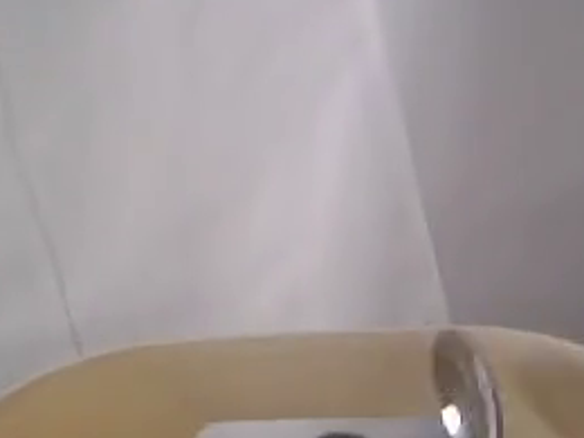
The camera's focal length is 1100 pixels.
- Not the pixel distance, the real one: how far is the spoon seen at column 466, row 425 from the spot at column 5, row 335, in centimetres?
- It's about 27 cm.
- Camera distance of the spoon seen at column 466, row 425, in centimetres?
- 28 cm, roughly.
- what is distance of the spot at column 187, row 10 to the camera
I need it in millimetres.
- The spot at column 187, row 10 sits about 413 mm away.
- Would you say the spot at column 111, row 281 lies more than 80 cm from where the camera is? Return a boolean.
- False
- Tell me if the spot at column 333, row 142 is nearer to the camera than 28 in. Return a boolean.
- True
